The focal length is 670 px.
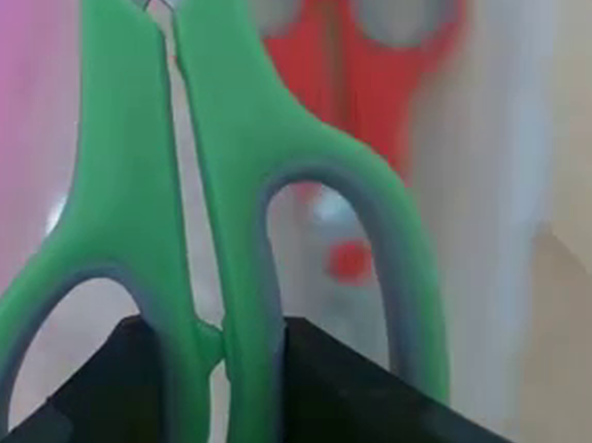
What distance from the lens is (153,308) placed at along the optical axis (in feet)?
0.306

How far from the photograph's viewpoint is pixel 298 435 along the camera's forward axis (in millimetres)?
94

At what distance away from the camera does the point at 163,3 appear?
0.100 meters

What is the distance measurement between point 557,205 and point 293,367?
84 mm

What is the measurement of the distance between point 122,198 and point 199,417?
1.30 inches

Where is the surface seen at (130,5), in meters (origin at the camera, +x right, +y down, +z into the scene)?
(-0.024, -0.032, 0.095)

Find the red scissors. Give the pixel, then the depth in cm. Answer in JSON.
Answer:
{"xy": [374, 1], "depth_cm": 16.6}

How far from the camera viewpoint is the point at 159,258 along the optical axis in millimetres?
94

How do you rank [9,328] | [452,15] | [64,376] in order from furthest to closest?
[452,15] → [64,376] → [9,328]

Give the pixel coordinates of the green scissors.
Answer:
(207, 250)

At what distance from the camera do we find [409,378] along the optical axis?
0.101 m

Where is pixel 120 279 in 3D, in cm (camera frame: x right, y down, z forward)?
(-2.5, 0.8, 9.4)

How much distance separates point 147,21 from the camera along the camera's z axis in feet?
0.313

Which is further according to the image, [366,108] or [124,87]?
[366,108]

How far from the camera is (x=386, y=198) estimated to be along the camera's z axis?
102mm

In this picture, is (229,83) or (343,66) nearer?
(229,83)

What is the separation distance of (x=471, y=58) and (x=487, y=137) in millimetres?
20

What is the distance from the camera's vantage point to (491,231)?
0.153m

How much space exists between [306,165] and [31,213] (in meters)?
0.088
